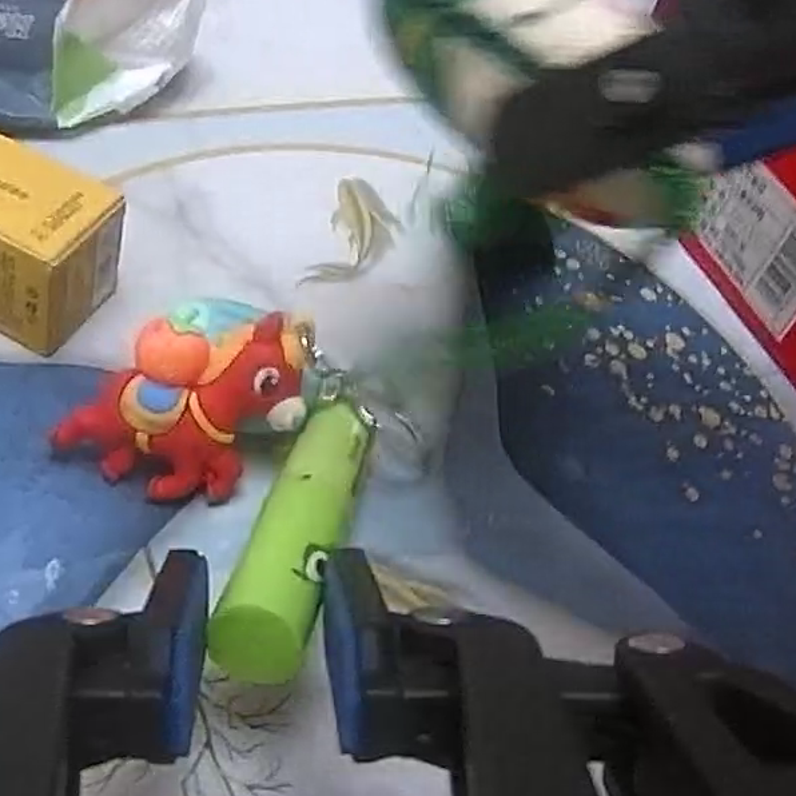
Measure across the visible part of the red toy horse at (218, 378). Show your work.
Real size ~ 4.8 cm
Opposite edges: (135, 474), (276, 312)
Size in pixels = sqrt((276 - 135)**2 + (474 - 312)**2) = 215 px
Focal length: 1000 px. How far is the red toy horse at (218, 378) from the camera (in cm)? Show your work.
Depth = focal length * real size / size in pixels = 1000 * 4.8 / 215 = 22.3 cm
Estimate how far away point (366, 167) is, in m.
0.313
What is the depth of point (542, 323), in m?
0.278
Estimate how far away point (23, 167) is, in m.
0.231
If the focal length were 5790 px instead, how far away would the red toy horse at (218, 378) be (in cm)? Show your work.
Depth = focal length * real size / size in pixels = 5790 * 4.8 / 215 = 129.3 cm
